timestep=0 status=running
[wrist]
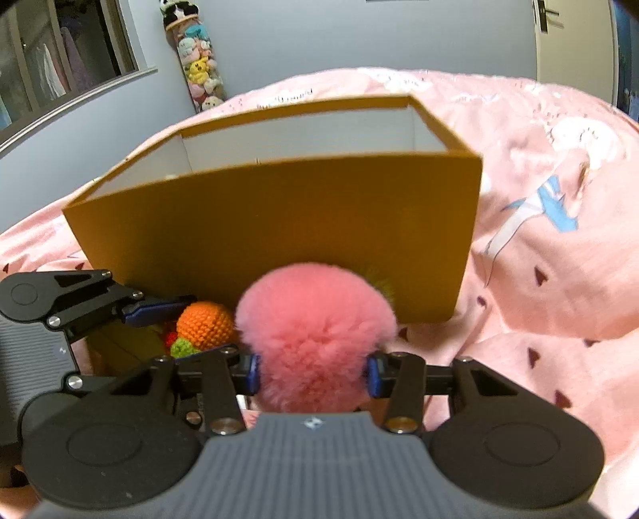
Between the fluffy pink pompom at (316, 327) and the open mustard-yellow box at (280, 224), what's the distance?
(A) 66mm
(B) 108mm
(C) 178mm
(A)

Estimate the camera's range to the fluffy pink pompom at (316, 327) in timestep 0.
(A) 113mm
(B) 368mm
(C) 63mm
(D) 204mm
(A)

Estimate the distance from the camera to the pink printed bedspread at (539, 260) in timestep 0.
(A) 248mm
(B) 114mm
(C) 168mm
(C)

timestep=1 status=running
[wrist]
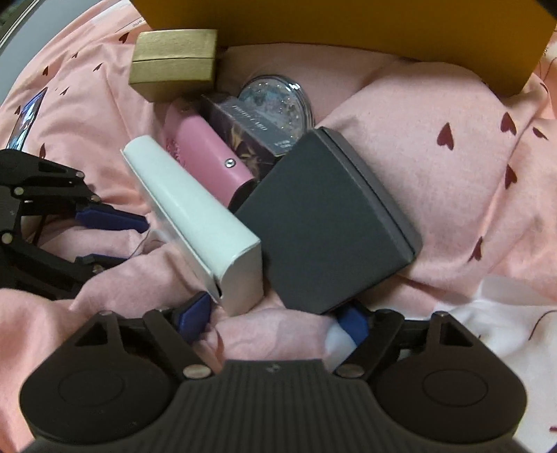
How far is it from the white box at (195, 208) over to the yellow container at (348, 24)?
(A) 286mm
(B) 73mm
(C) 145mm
(C)

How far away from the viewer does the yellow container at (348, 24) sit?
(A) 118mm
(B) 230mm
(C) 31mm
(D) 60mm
(A)

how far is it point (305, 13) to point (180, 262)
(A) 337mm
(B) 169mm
(B)

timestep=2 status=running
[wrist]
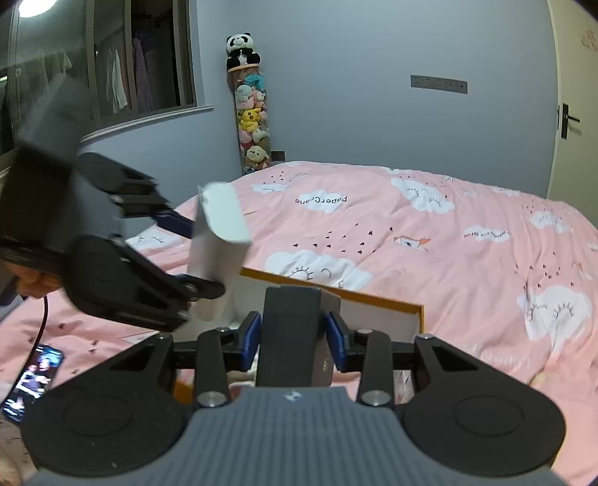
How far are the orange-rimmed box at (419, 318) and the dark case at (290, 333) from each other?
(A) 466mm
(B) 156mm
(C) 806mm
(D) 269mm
(D)

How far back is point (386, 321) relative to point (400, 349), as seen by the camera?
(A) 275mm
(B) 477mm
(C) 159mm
(A)

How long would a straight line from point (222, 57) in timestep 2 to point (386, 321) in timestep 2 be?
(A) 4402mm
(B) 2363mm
(B)

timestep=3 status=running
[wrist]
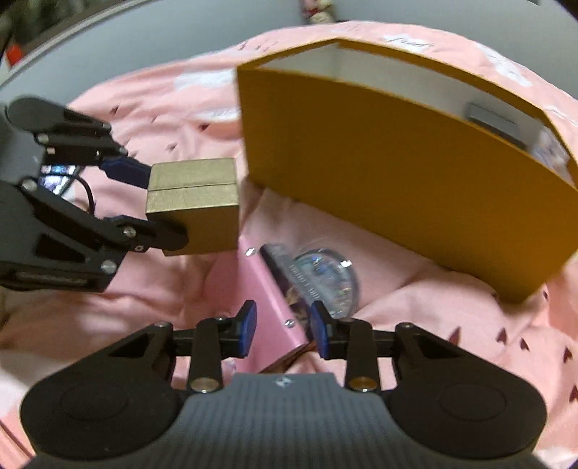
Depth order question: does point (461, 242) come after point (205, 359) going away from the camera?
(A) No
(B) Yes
(B)

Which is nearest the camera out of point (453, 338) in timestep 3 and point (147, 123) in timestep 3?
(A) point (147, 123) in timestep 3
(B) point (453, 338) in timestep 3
(B)

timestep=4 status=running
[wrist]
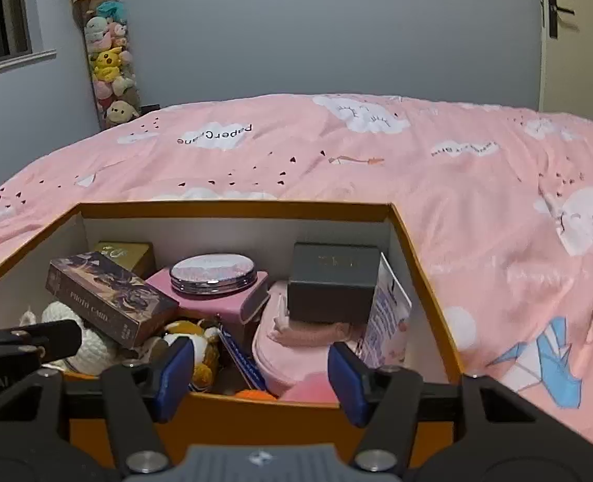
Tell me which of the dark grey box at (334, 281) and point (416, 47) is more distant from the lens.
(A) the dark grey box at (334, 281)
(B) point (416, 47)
(B)

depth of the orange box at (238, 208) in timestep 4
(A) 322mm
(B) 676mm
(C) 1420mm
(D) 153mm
(A)

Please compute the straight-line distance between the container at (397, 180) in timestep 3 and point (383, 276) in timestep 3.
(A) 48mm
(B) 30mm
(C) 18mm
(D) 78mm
(D)

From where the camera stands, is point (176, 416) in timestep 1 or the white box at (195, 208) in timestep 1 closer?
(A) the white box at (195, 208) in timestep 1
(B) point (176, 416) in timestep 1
(B)

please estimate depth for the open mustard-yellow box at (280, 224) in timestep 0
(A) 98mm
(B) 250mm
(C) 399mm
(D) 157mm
(D)

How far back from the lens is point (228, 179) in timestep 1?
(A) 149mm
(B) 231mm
(A)

